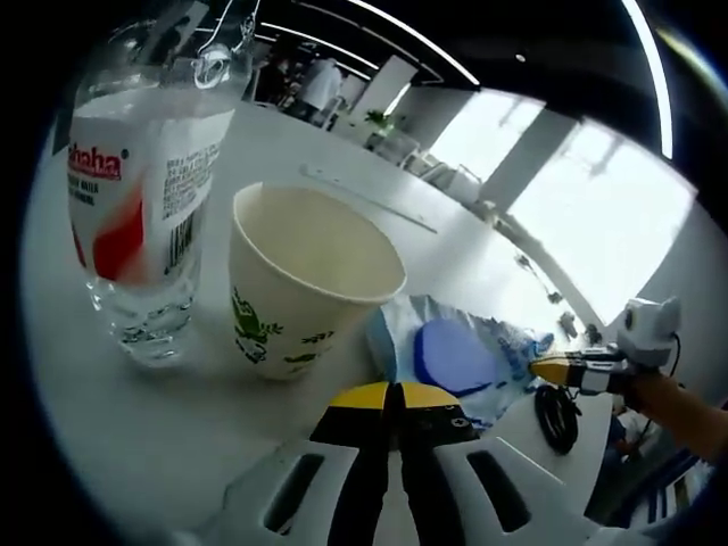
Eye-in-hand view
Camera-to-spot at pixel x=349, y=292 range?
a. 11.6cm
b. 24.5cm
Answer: a
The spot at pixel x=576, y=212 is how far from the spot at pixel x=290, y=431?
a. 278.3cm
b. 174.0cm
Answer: a
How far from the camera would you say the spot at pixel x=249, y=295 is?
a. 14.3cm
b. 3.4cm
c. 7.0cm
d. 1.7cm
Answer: c
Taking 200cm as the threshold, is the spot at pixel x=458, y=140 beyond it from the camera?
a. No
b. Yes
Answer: b
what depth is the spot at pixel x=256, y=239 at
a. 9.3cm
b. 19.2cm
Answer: a
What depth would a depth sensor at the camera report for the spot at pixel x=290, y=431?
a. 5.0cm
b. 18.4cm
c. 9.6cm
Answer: c
